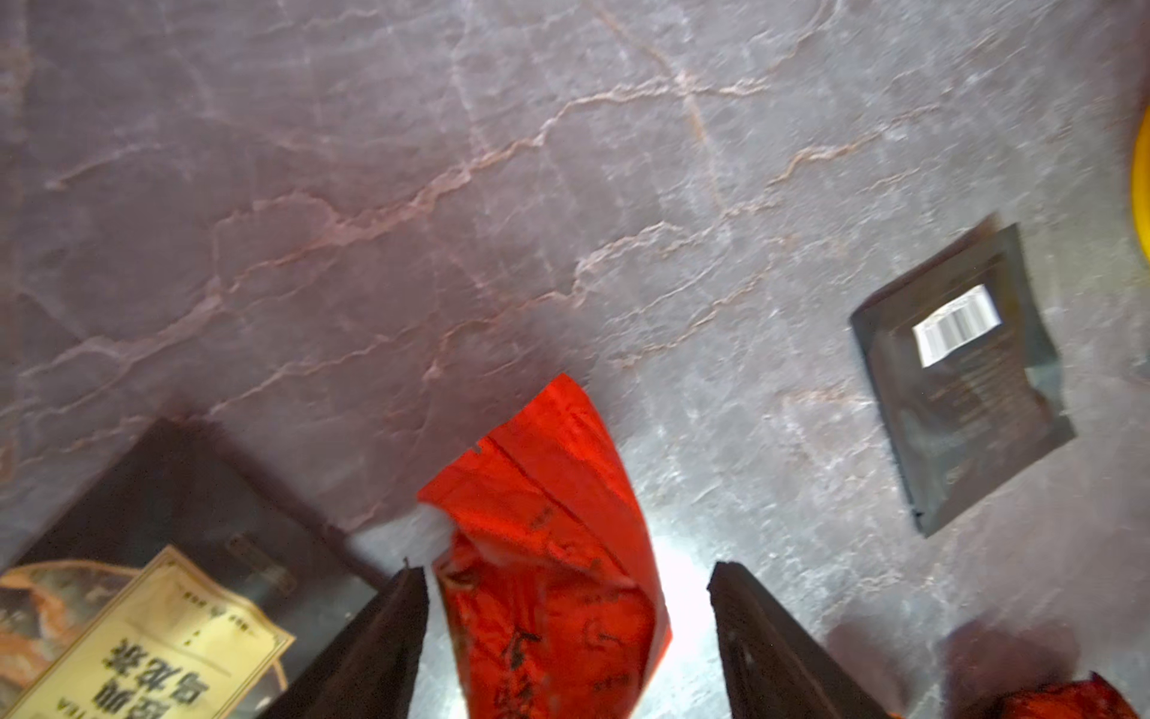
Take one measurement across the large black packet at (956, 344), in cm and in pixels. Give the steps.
Real size ≈ 9.1 cm
Edge pixels: (929, 260), (1001, 483)
Apparent size = √((1001 - 929)² + (483 - 260)²) = 234 px
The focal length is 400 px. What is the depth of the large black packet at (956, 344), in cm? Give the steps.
Depth = focal length · real size / apparent size = 400 · 9.1 / 234 = 15.6 cm
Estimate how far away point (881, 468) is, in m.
0.153
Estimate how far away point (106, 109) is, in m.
0.094
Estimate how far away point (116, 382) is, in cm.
9.8
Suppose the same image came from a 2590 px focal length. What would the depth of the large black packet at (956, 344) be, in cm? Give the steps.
Depth = focal length · real size / apparent size = 2590 · 9.1 / 234 = 100.7 cm
